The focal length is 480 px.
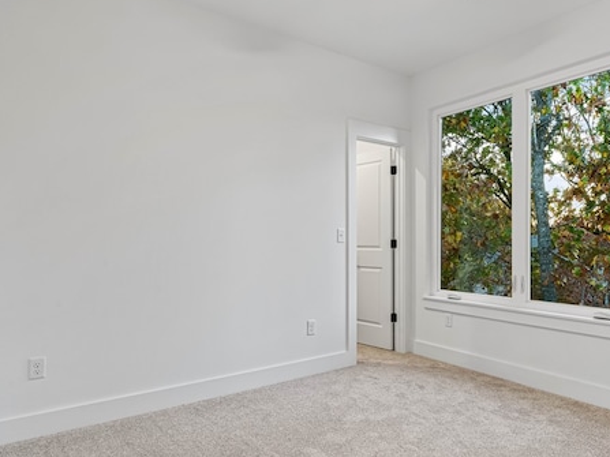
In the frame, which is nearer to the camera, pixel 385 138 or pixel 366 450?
pixel 366 450

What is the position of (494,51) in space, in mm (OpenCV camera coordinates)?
(1489, -1388, 3683)

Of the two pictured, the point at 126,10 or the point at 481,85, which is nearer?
the point at 126,10

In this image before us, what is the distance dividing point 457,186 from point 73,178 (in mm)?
2937

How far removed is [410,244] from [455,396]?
63.4 inches

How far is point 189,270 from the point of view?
3.18 meters

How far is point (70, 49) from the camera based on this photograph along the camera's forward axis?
2826 mm

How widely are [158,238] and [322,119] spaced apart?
5.34 ft

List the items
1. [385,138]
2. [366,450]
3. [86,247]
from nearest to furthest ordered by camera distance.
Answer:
1. [366,450]
2. [86,247]
3. [385,138]

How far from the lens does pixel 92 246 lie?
2.84 m

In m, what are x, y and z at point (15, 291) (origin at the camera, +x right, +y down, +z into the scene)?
(-1.51, 0.33, 2.62)

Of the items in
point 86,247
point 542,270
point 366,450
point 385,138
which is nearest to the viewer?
point 366,450

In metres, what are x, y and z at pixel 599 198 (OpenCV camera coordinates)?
(1.98, -0.20, 3.06)

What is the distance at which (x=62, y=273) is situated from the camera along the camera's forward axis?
9.00 feet

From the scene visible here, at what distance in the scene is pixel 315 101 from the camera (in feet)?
12.6

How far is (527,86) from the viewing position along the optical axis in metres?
3.48

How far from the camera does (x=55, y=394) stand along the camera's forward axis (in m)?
2.71

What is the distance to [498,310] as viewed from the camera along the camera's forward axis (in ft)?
11.8

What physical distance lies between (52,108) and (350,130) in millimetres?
2165

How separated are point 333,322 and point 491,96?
7.33ft

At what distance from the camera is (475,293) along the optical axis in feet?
12.9

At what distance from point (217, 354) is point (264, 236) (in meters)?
0.89
